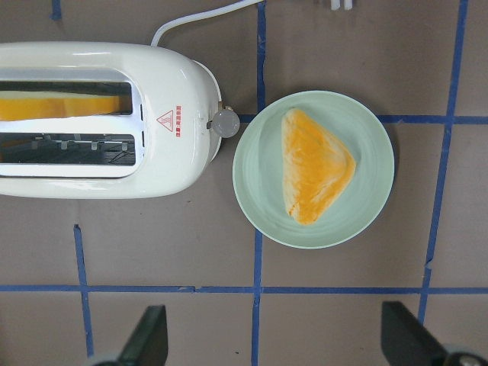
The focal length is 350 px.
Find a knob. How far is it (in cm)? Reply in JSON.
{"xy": [226, 122], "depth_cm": 30.7}
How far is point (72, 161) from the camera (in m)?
0.313
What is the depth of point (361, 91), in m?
0.439
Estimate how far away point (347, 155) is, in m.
0.422
